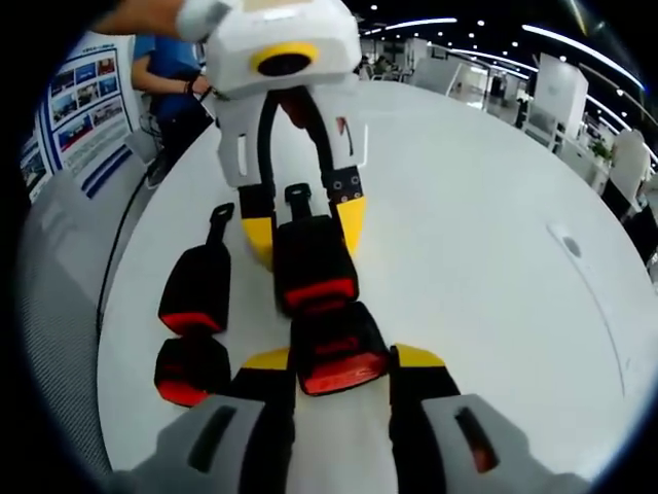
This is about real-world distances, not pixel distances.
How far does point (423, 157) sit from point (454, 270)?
8.27 inches

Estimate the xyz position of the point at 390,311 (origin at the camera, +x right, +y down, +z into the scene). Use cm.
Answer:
(3.7, 4.2, 14.5)

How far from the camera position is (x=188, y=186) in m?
0.29

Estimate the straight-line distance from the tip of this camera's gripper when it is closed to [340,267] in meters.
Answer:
0.05

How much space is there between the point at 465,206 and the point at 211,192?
0.33m

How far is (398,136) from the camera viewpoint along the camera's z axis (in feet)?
1.17

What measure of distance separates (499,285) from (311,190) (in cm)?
21.7

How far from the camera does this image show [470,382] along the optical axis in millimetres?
104

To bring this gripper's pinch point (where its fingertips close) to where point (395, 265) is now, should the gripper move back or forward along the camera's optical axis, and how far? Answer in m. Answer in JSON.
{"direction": "forward", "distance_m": 0.044}

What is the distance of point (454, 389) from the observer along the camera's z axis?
0.06 meters

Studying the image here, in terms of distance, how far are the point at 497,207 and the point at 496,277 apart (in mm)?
118

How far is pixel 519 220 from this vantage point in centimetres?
20.1

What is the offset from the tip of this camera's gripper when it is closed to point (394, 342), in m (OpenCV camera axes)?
(0.034, -0.003, 0.004)

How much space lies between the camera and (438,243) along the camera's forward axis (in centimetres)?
18.2

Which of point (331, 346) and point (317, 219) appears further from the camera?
point (317, 219)

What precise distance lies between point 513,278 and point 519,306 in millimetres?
29

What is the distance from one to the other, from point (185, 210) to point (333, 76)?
0.846 ft

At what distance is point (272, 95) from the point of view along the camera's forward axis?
105 mm

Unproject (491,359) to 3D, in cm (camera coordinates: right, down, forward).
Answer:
(11.0, 7.7, 11.1)

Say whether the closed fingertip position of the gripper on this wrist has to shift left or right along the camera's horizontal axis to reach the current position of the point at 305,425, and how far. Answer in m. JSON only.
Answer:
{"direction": "left", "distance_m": 0.022}

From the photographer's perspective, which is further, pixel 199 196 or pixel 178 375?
pixel 199 196

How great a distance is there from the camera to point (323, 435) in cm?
9.3

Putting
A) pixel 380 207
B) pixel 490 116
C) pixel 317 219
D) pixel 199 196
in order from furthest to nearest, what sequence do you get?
pixel 490 116 > pixel 199 196 > pixel 380 207 > pixel 317 219

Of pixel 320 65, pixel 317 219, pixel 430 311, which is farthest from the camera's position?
pixel 317 219

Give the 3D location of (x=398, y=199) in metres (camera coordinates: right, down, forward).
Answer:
(0.067, -0.057, 0.225)

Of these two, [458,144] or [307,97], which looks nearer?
[307,97]

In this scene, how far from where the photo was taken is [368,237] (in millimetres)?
190
